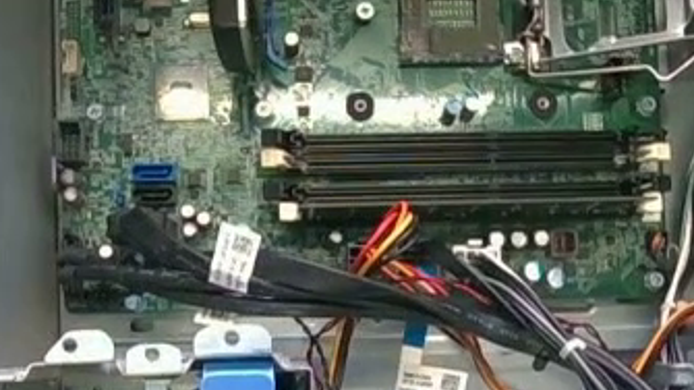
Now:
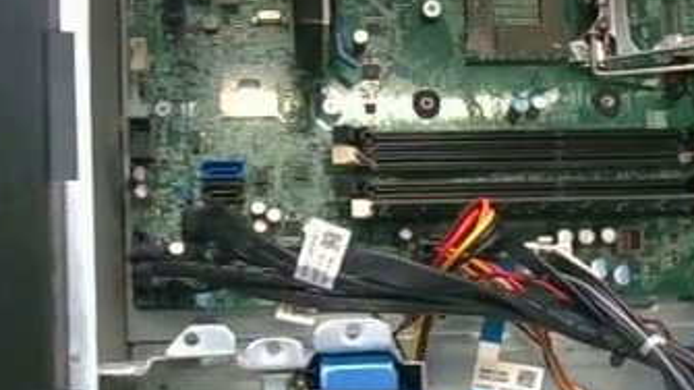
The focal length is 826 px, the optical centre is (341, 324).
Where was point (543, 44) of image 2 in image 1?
[478, 46]
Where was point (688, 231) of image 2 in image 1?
[625, 233]
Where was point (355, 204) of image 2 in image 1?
[282, 207]
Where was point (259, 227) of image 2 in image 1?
[189, 230]
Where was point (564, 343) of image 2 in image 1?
[490, 347]
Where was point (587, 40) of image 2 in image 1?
[522, 42]
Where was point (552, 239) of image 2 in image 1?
[482, 242]
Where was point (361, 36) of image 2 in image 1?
[292, 38]
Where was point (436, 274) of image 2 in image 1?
[349, 278]
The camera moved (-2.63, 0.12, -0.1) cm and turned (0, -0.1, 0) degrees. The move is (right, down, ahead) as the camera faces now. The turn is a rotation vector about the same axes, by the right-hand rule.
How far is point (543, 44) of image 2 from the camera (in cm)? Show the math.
Same point in image 1: (478, 46)
Lens distortion: small
Without the rotation = (478, 46) rotated by (0, 0.1, 0) degrees = (479, 46)
Disparity in x = 479 - 543 = -64 px
Pixels from centre = 479 - 341 = 138 px
Depth = (focal length * move right - pixels from centre * move ahead) / disparity = (826 * (-2.63) - 138 * (-0.1)) / (-64) = (-2172.38 - (-13.8)) / (-64) = -2158.58 / (-64) = 33.7 cm
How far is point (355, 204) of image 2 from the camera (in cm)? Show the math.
Same point in image 1: (282, 207)
Lens distortion: small
Without the rotation = (282, 207) rotated by (0, 0.1, 0) degrees = (283, 207)
Disparity in x = 283 - 355 = -72 px
Pixels from centre = 283 - 341 = -58 px
Depth = (focal length * move right - pixels from centre * move ahead) / disparity = (826 * (-2.63) - (-58) * (-0.1)) / (-72) = (-2172.38 - 5.8) / (-72) = -2178.18 / (-72) = 30.3 cm
